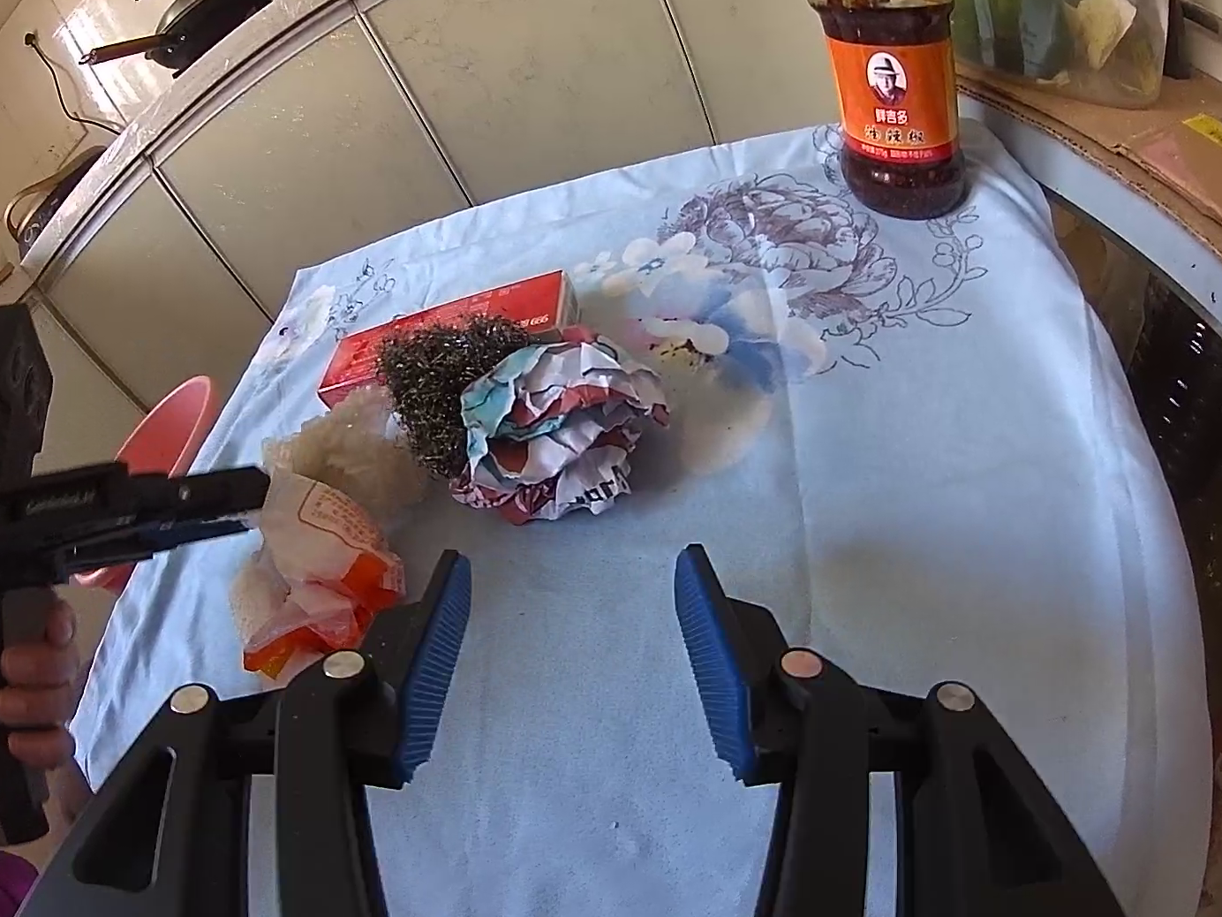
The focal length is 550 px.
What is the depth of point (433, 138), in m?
0.695
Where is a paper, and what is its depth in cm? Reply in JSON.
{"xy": [557, 418], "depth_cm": 16.1}
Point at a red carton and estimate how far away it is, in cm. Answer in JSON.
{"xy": [542, 302], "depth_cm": 23.4}
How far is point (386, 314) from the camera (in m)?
0.338
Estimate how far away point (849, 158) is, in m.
0.215
